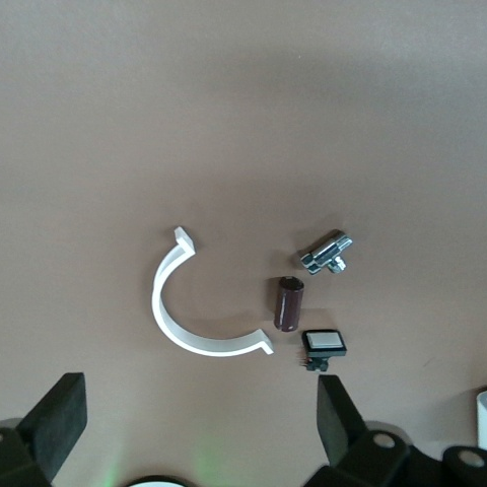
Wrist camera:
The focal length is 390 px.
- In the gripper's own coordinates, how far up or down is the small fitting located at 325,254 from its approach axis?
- 3.1 cm up
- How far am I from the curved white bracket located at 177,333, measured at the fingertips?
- ~31.4 cm
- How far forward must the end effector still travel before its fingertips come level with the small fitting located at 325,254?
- ~27.6 cm
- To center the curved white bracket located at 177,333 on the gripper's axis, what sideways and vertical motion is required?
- 4.9 cm left, then 6.7 cm down
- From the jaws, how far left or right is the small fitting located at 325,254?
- 11.9 cm right
